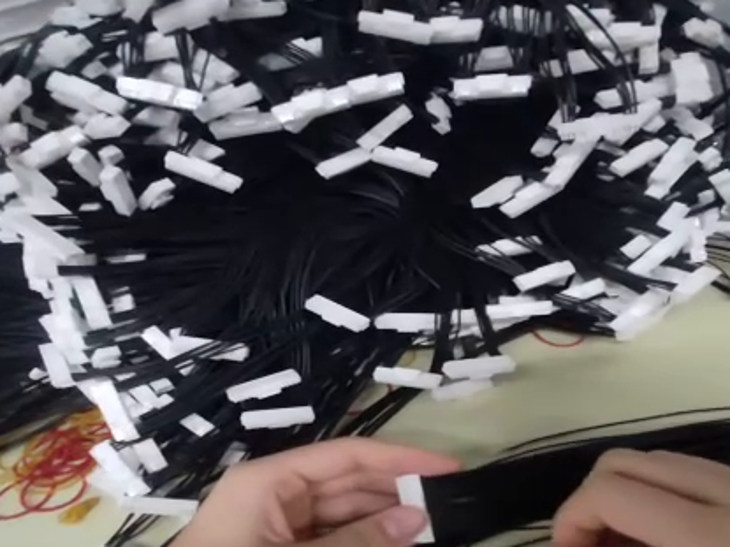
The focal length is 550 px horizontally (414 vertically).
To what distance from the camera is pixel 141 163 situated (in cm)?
30.5

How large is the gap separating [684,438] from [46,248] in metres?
0.28

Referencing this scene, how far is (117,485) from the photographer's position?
216mm

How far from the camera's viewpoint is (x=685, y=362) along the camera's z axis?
0.857ft

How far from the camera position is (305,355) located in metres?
0.27

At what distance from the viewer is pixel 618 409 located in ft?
0.78

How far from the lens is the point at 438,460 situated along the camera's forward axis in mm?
174

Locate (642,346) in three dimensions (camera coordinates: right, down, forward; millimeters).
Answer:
(150, 52, 284)

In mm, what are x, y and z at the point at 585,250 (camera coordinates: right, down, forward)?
(110, -14, 277)

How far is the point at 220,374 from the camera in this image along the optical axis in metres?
0.25

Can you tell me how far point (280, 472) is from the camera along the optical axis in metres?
0.17

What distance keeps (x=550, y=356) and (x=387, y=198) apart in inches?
5.64

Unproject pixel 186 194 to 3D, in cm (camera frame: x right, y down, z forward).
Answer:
(-8.3, -4.6, 28.8)

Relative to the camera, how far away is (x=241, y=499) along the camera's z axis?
15.7 cm
